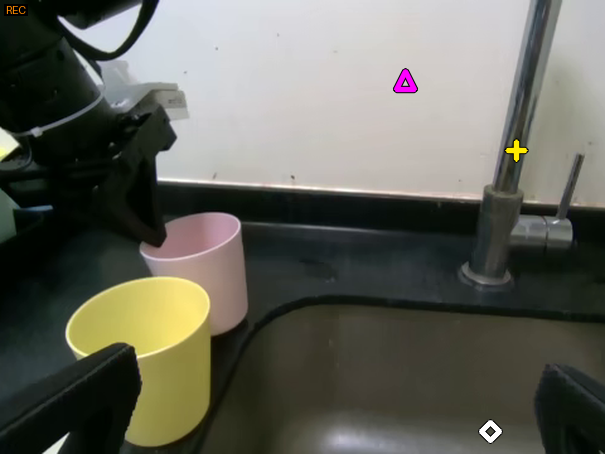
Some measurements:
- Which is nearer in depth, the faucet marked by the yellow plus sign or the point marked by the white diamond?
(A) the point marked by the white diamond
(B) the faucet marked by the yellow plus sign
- B
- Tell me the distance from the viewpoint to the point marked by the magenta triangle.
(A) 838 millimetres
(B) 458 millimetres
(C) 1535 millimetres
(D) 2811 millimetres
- B
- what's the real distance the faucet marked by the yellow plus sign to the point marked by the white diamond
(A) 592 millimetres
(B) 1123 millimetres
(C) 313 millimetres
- C
